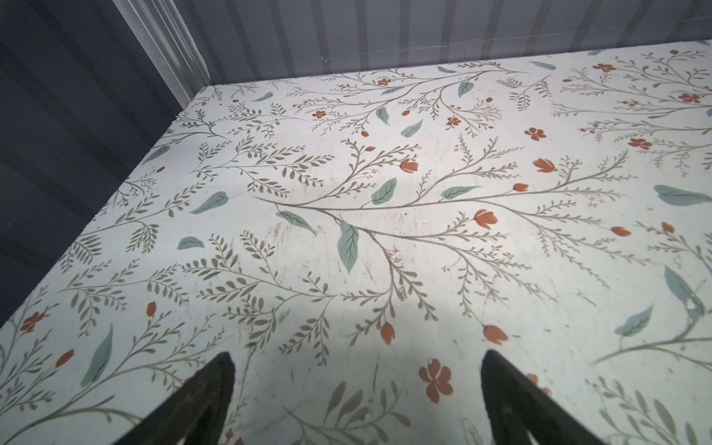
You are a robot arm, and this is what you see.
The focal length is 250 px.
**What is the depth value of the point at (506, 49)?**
Maybe 34.4 centimeters.

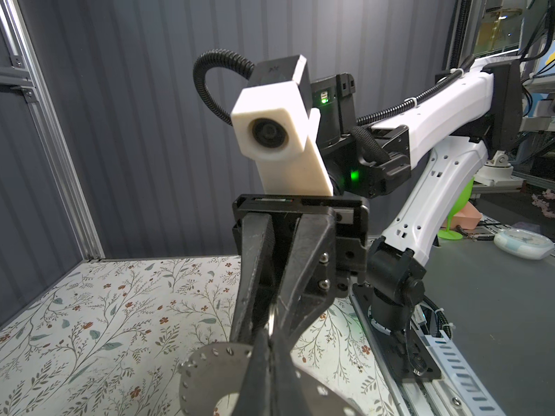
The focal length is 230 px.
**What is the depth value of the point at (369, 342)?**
Maybe 40.8 centimeters.

